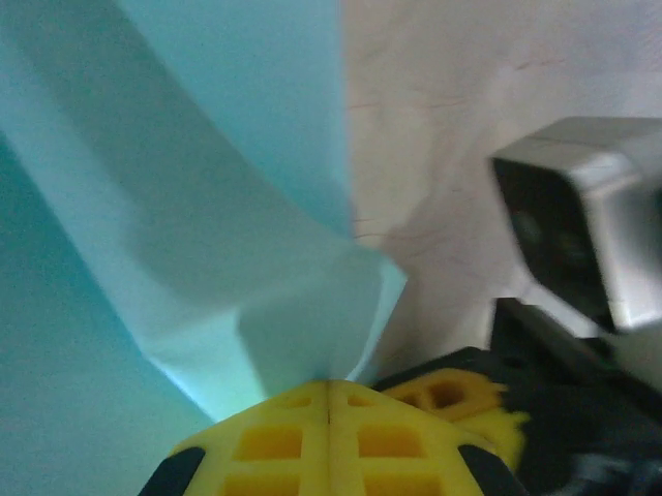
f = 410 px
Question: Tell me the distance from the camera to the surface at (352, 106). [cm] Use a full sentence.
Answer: Along the camera's viewing axis, the surface at (352, 106) is 10.0 cm out.

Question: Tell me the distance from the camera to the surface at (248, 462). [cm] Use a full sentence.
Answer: Along the camera's viewing axis, the surface at (248, 462) is 6.0 cm out.

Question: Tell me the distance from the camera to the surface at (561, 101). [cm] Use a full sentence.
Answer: Along the camera's viewing axis, the surface at (561, 101) is 19.7 cm out.

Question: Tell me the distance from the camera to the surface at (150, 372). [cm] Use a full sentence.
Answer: Along the camera's viewing axis, the surface at (150, 372) is 7.9 cm out.

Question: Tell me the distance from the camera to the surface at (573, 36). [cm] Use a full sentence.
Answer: Along the camera's viewing axis, the surface at (573, 36) is 18.9 cm out.

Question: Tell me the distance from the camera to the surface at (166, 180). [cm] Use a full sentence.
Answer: Along the camera's viewing axis, the surface at (166, 180) is 7.3 cm out.

